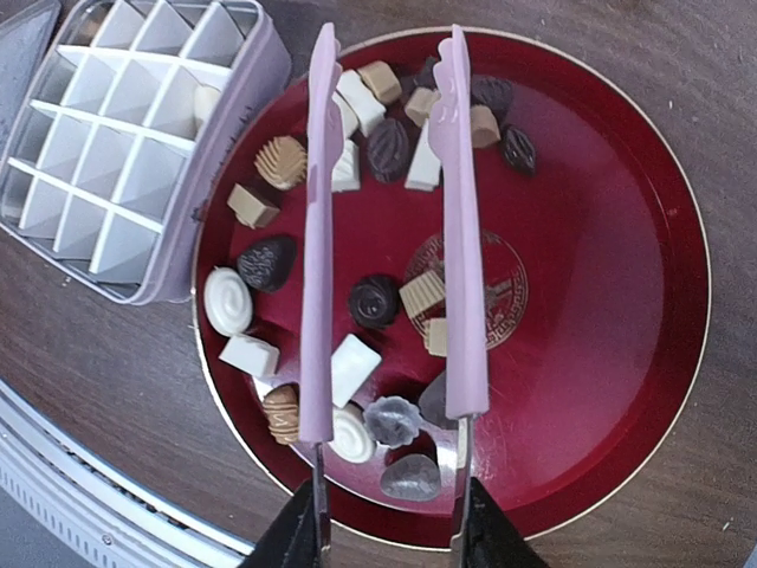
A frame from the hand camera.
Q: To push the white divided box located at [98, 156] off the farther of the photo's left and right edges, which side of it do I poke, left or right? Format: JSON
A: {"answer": "left"}
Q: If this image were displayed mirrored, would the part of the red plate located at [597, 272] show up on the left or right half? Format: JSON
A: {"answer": "left"}
